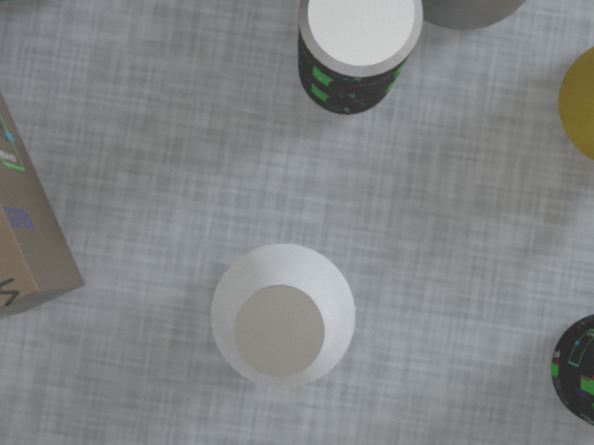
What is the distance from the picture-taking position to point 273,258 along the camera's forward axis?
432 mm

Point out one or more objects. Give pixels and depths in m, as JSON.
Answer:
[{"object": "can", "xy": [355, 49], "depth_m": 0.454}]

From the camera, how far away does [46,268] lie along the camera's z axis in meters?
0.513

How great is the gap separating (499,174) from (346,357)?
0.426 feet

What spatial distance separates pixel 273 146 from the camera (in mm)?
587

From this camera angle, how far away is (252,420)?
0.583m

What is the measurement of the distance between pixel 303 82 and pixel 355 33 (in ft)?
0.386

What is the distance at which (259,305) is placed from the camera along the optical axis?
13.95 inches

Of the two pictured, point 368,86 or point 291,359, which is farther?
point 368,86

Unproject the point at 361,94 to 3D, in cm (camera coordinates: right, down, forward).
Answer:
(3.0, -6.1, 50.9)

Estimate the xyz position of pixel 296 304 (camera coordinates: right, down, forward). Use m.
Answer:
(0.000, 0.027, 0.354)

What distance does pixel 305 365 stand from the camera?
1.160 feet

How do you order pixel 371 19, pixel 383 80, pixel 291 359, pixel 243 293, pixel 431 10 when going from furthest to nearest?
pixel 431 10 > pixel 383 80 > pixel 371 19 > pixel 243 293 > pixel 291 359

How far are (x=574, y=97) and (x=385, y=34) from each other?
145 millimetres

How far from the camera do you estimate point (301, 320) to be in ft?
1.162

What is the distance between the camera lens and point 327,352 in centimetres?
42.5

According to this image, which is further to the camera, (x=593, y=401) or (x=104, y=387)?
(x=104, y=387)

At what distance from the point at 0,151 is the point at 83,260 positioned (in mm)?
88
